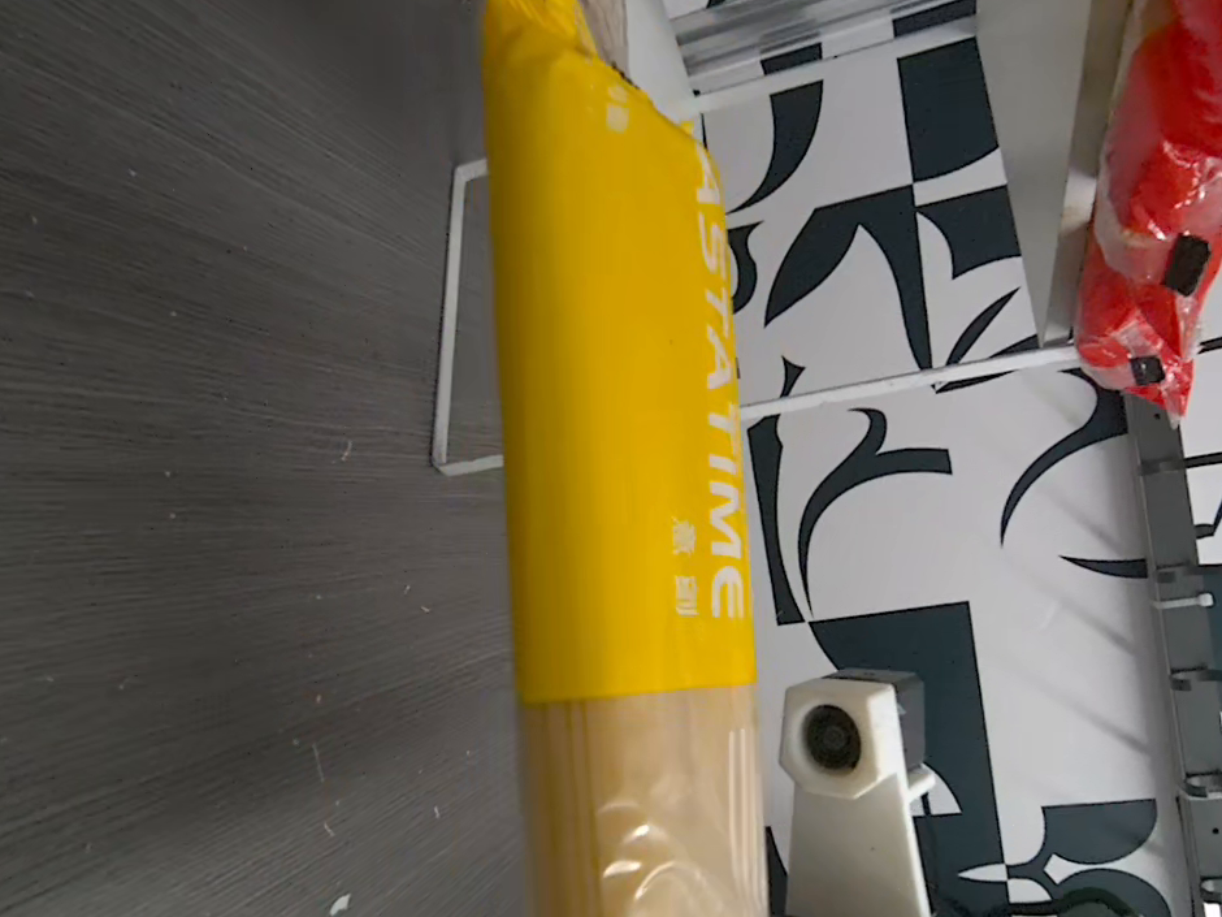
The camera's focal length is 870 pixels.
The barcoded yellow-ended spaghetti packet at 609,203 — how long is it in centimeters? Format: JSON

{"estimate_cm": 13.5}

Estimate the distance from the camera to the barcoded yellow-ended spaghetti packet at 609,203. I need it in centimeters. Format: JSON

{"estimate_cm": 19.8}

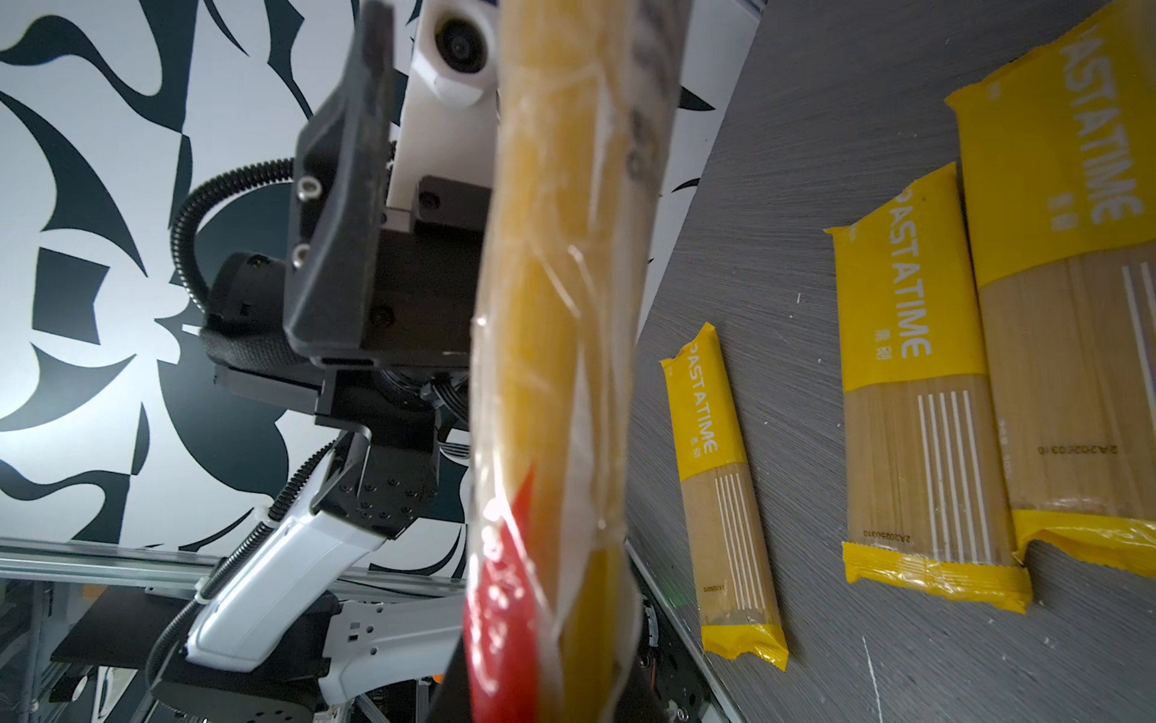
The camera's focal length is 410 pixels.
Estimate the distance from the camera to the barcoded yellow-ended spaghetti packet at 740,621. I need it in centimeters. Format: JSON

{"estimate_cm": 34.7}

